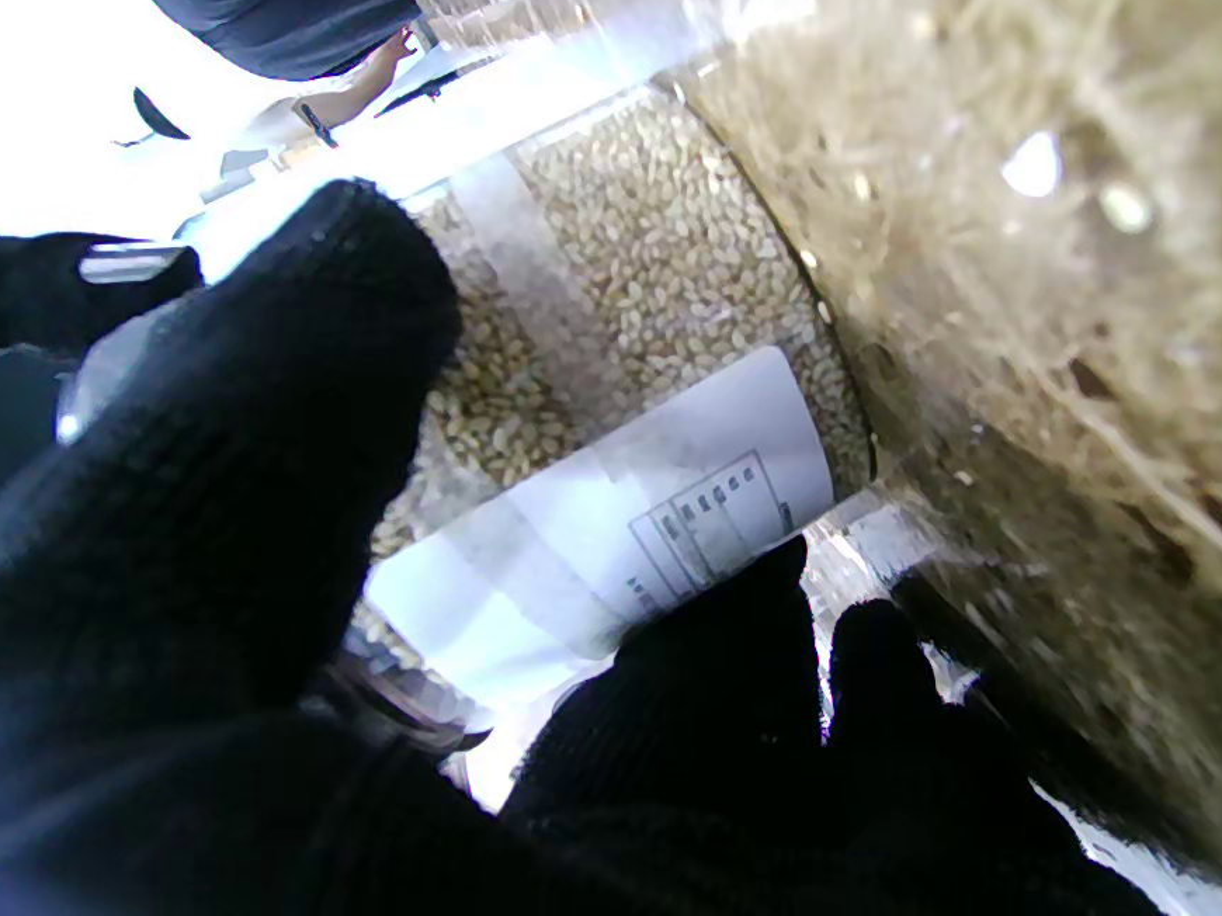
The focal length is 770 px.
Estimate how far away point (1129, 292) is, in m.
0.049
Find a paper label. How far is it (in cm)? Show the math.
Location: (639, 510)
Endpoints: (420, 647), (816, 425)
Size in pixels = √((816 − 420)² + (647 − 425)²) = 454 px
Actual size ≈ 6.1 cm
Distance = focal length × actual size / size in pixels = 770 × 6.1 / 454 = 10.3 cm
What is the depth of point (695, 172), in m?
0.106
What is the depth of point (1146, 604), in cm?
6.8
